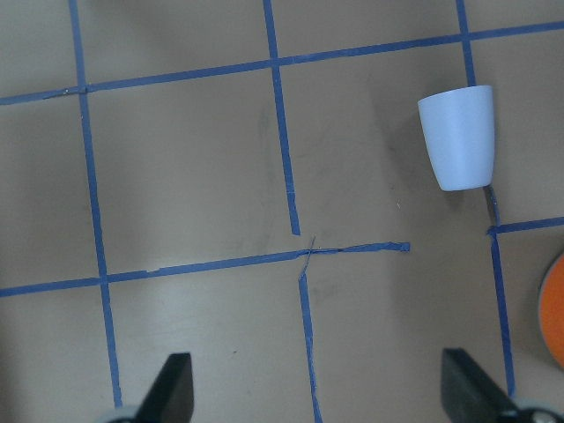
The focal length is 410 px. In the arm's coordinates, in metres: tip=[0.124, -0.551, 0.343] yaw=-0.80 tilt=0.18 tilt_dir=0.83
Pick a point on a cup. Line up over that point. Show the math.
Cup: pixel (456, 116)
Going straight down, the gripper lands at: (300, 280)
Gap right in the picture ~ 0.170 m
Gap up in the picture ~ 0.176 m
Picture right, in the arm's axes = (cos(yaw), sin(yaw)) = (cos(-0.80), sin(-0.80)) = (0.697, -0.717)
Picture up, in the arm's axes = (-sin(yaw), cos(yaw)) = (0.717, 0.697)
Move = gap right * picture right + gap up * picture up = 0.170 * (0.697, -0.717) + 0.176 * (0.717, 0.697) = (0.245, 0.001) m
Target = tip + move = (0.124, -0.551) + (0.245, 0.001) = (0.369, -0.550) m
Distance to move = sqrt(0.245**2 + 0.001**2) = 0.245 m
Already lined up (within 0.02 m)? 0.245 >= 0.02, so no
